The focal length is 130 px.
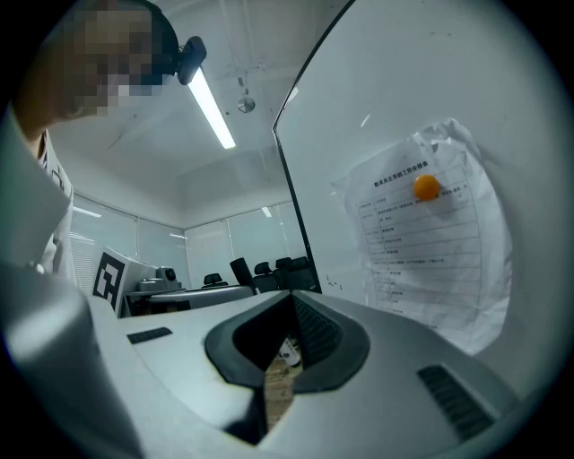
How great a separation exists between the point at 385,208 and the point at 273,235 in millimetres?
2685

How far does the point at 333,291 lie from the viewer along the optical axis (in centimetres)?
29.1

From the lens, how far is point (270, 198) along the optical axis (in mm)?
2900

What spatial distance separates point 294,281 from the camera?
6.828ft

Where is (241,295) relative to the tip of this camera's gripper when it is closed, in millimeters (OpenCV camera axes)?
(-38, 12, 9)

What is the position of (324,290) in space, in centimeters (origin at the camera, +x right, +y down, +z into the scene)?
(8.7, 16.5, 31.9)

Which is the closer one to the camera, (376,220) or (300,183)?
(376,220)

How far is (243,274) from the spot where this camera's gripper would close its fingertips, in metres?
0.05

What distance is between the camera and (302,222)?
368mm

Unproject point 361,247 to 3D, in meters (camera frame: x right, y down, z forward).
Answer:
(0.121, 0.036, 0.211)

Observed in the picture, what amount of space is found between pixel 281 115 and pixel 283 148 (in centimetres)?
12.5

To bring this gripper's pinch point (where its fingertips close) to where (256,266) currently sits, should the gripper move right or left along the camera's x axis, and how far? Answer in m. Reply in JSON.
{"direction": "left", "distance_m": 0.526}

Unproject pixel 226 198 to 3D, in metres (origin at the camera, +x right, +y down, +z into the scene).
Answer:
(-1.449, -0.633, 2.901)

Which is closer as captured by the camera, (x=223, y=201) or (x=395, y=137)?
(x=395, y=137)

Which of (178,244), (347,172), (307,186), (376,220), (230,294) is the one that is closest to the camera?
(230,294)

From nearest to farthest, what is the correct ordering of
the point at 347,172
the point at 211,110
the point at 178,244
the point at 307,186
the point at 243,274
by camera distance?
the point at 243,274 → the point at 347,172 → the point at 307,186 → the point at 211,110 → the point at 178,244

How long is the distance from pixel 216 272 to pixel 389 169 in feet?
10.70

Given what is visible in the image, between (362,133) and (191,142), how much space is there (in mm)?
3089

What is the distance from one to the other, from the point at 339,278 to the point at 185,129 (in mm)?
2973

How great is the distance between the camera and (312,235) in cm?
33.7

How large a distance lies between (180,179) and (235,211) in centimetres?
195.9

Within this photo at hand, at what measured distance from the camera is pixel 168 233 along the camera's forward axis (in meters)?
2.42

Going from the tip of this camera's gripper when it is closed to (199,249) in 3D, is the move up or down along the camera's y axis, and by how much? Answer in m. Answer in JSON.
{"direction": "down", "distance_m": 0.489}

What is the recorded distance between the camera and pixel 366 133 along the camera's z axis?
170 mm

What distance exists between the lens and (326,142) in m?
0.25

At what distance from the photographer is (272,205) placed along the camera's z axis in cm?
288.8
